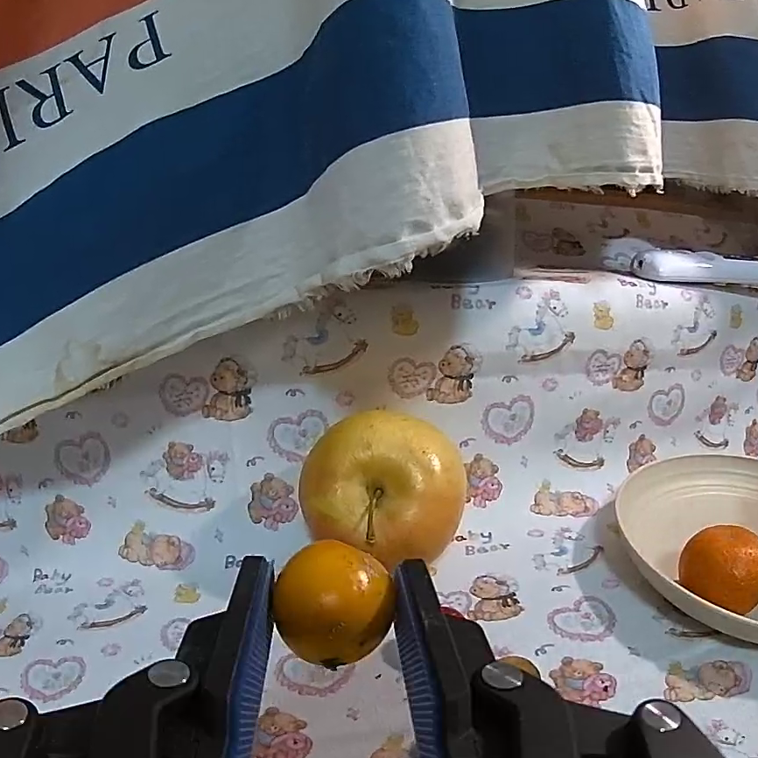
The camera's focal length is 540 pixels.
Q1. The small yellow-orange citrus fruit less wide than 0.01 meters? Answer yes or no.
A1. no

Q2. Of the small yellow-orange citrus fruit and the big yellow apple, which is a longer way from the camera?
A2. the big yellow apple

